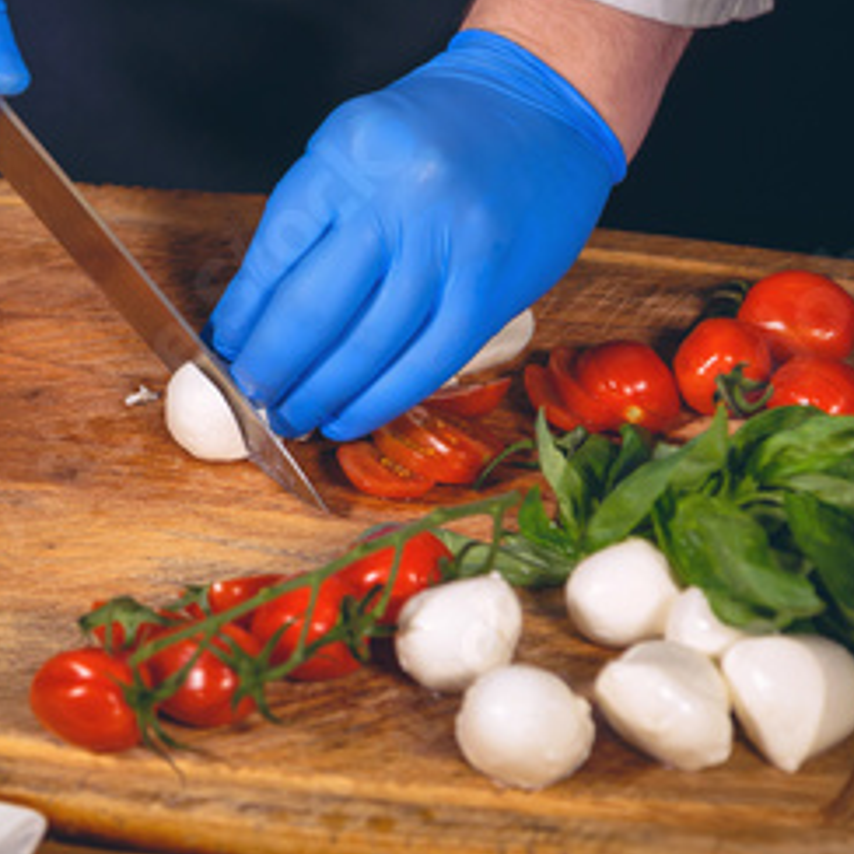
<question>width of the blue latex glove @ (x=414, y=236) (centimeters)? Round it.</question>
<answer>Around 8 centimeters</answer>
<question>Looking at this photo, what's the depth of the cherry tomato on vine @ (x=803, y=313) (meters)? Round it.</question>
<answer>Around 0.76 meters</answer>
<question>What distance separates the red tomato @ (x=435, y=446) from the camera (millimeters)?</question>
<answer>Around 727 millimeters</answer>
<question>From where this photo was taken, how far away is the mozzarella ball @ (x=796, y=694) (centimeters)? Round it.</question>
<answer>Around 61 centimeters</answer>
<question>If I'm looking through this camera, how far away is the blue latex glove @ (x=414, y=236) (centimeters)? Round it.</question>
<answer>Around 72 centimeters</answer>
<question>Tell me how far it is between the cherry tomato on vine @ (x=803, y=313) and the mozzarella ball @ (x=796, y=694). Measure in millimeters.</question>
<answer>Around 179 millimeters</answer>
